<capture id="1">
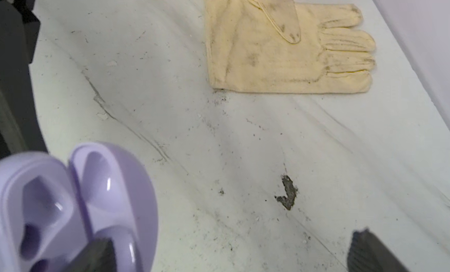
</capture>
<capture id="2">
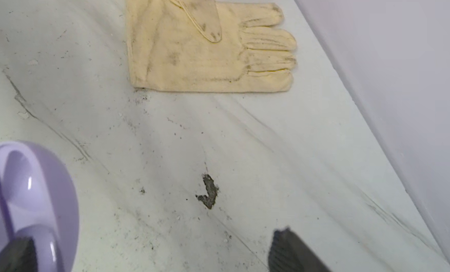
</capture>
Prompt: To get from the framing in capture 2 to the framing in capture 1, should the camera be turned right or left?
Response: Left.

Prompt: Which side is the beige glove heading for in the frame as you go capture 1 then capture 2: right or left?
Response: Left.

